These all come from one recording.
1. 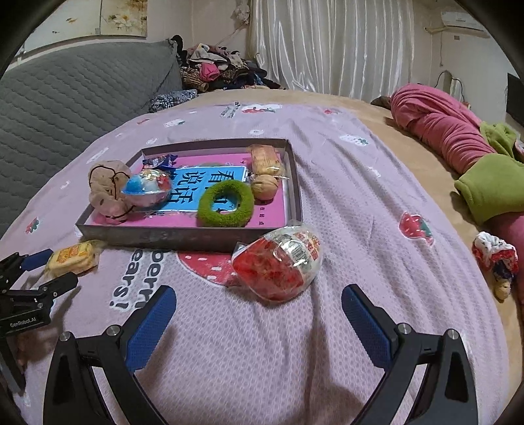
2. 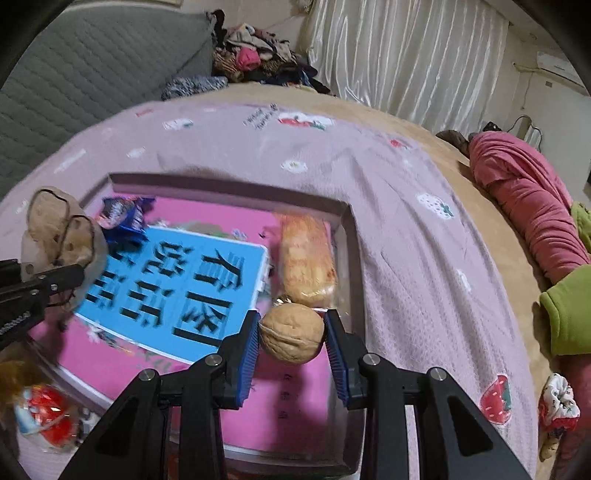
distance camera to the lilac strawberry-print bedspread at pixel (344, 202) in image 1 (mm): 246
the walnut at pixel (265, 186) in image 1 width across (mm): 35
